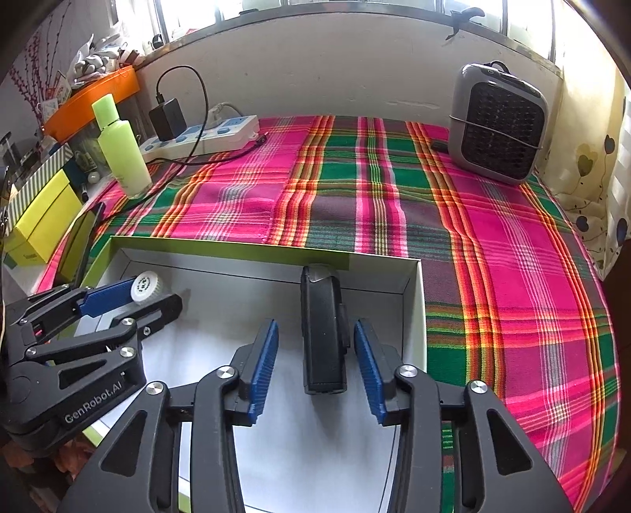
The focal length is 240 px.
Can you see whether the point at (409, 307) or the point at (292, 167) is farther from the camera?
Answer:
The point at (292, 167).
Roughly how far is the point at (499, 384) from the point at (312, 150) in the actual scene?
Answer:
29.0 centimeters.
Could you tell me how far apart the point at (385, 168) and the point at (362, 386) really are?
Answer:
21.1 centimeters.
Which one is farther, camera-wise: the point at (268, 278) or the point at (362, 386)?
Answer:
The point at (268, 278).
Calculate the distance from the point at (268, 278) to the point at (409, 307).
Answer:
8.9 centimeters.
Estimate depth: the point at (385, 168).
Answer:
23.5 centimeters.
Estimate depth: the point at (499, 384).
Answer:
10.1 centimeters.
